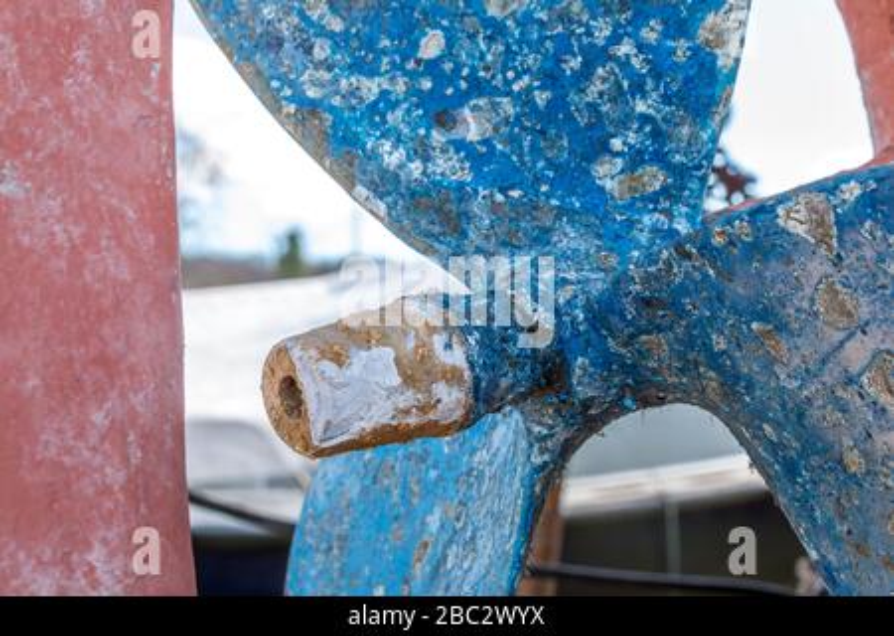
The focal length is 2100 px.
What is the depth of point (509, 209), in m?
0.85
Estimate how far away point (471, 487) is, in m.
0.93
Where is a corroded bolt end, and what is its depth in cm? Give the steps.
Location: (368, 384)
Endpoints: (265, 396), (471, 374)
Span in pixels = √((471 − 265)² + (396 − 374)²) = 207 px
Actual span ≈ 8.0 cm
Depth = focal length × actual span / span in pixels = 2100 × 8.0 / 207 = 81.2 cm
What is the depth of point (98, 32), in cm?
85.5
